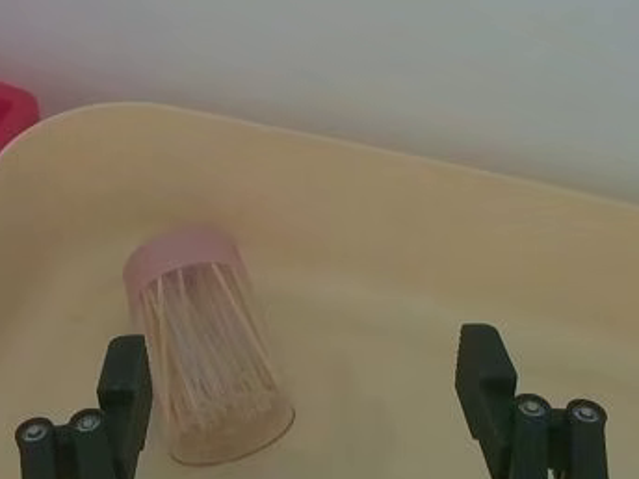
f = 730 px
* **camera-to-toothpick holder at <208, 374> distance:** 25.8 centimeters.
* **camera-to-surface at <177, 411> distance:** 25.3 centimeters.
* **the surface at <127, 106> z distance from camera:** 29.4 centimeters.
* **the surface at <465, 459> observed depth:** 29.8 centimeters.
* **measured depth of the surface at <220, 329>:** 26.9 centimeters.
* **proximity winner the surface at <626, 15> vs the surface at <556, 323>:** The surface at <626, 15>.
* **measured depth of the surface at <164, 130>:** 30.2 centimeters.
